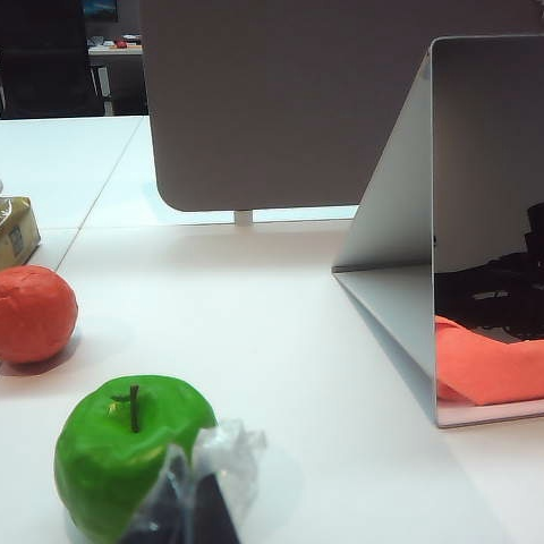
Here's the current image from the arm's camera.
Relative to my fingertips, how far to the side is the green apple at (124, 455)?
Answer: 4.1 cm to the left.
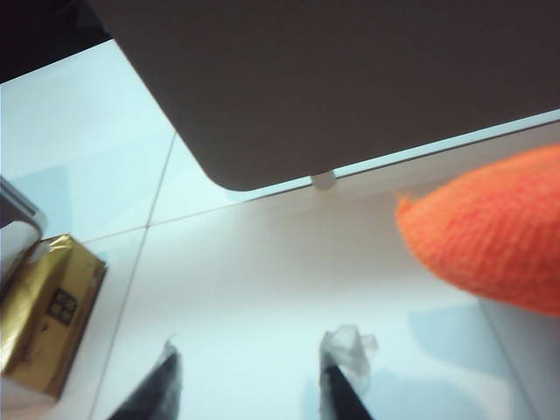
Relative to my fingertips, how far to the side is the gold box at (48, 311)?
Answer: 19.0 cm to the left.
